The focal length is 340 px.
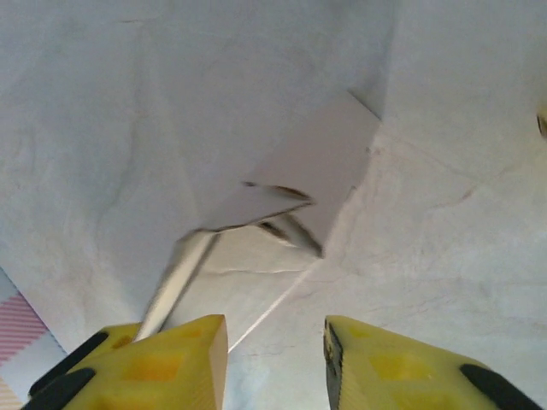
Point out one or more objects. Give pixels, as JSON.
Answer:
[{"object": "paper box", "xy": [300, 171]}]

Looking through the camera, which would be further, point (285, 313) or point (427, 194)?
point (285, 313)

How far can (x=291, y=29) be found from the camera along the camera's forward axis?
19.2 cm

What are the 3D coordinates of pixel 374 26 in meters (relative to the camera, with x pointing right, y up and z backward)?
(0.054, 0.093, -0.172)

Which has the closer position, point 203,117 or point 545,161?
point 545,161

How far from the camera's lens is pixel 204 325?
3.24 inches

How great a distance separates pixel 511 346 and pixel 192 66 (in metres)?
0.28

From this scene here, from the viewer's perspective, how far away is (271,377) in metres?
0.34

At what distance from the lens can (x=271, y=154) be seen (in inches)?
9.11

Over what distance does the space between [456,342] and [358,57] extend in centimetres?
19.5

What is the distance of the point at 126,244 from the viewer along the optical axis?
357 millimetres

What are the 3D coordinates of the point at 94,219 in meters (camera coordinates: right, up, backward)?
(-0.191, -0.015, -0.365)

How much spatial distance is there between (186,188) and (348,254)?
14.2cm

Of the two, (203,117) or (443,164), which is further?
(203,117)

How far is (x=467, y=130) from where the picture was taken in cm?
17.3

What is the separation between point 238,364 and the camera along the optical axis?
35.2cm

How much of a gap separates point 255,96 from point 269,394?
297 mm

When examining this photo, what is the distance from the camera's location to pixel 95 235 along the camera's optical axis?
0.38 m
